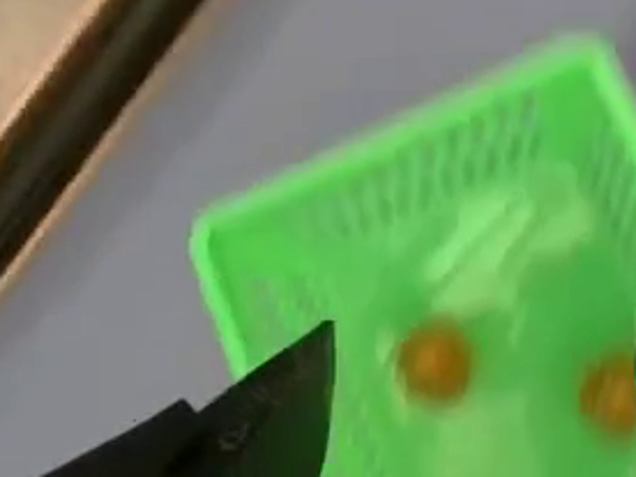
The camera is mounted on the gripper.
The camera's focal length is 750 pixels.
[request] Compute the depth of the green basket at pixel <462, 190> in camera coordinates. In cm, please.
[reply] Depth: 23.0 centimetres.
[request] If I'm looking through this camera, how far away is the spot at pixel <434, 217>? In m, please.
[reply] 0.234 metres.
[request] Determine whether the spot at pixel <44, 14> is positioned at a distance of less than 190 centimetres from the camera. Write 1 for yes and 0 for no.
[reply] 1
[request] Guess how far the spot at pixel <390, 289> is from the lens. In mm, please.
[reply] Close to 236 millimetres.
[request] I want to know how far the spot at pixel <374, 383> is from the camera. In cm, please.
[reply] The depth is 23.2 centimetres.
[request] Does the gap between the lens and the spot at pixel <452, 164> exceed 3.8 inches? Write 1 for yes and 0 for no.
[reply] 1
